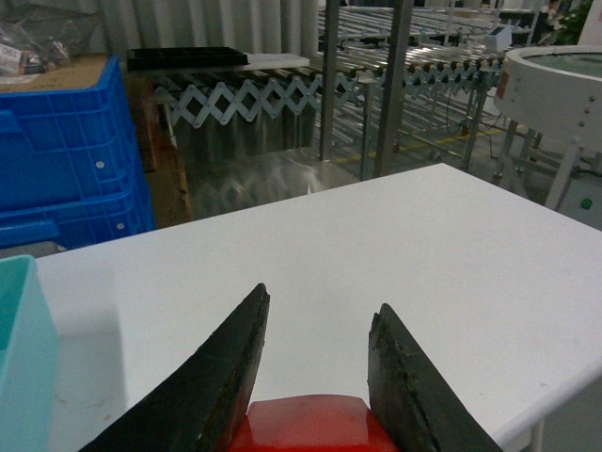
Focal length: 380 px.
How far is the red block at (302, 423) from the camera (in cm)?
7.2
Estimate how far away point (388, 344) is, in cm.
8.6
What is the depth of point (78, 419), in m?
0.330
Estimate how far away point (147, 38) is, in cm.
186.0
